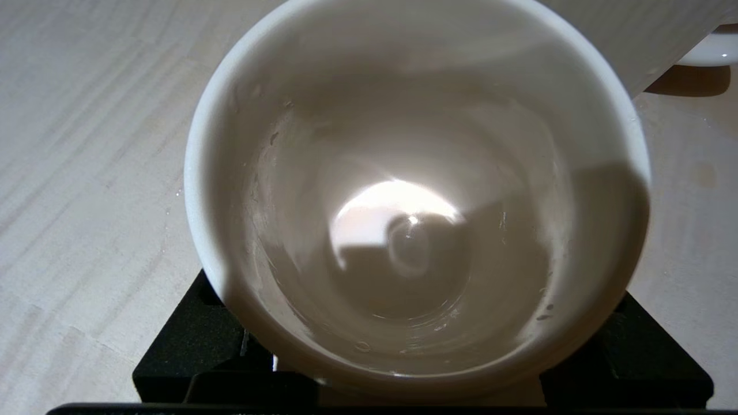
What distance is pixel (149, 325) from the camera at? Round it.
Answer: 0.15m
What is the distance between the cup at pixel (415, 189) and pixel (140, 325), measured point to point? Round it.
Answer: 0.12m
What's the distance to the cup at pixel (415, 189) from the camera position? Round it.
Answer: 0.13m
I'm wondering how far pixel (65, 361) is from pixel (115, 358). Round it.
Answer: 0.02m
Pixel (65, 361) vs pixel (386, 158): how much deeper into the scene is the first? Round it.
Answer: 0.03m
